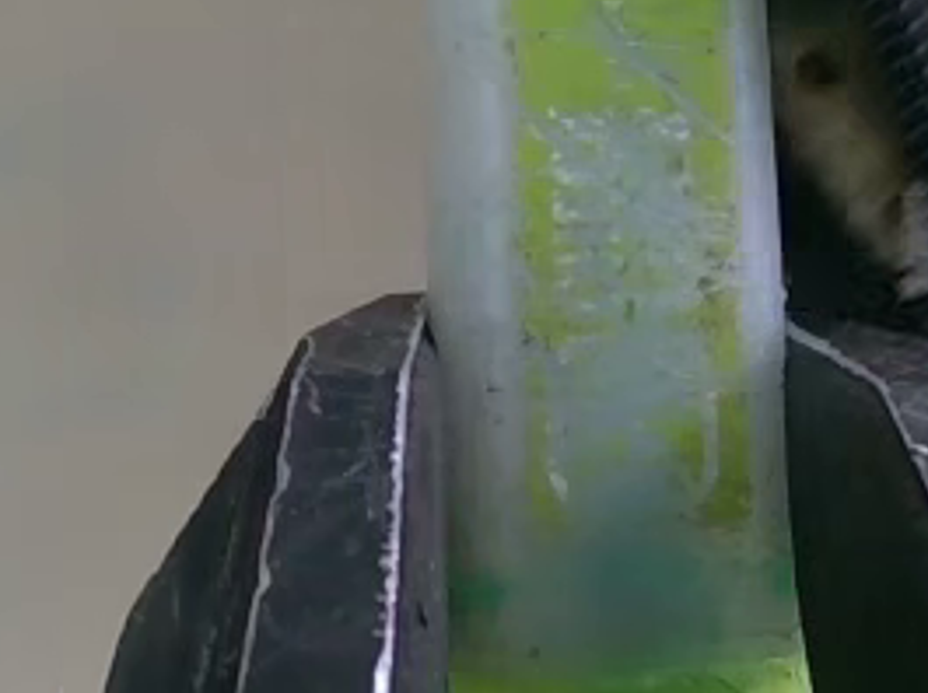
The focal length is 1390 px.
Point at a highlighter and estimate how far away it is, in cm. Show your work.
Pixel: (597, 197)
Endpoints: (428, 315), (782, 308)
Size in pixels = √((782 - 428)² + (315 - 308)²) = 354 px
Real size ≈ 2.4 cm
Distance from the camera = focal length × real size / size in pixels = 1390 × 2.4 / 354 = 9.4 cm
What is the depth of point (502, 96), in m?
0.094
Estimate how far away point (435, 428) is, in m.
0.088
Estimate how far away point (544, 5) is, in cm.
9.5
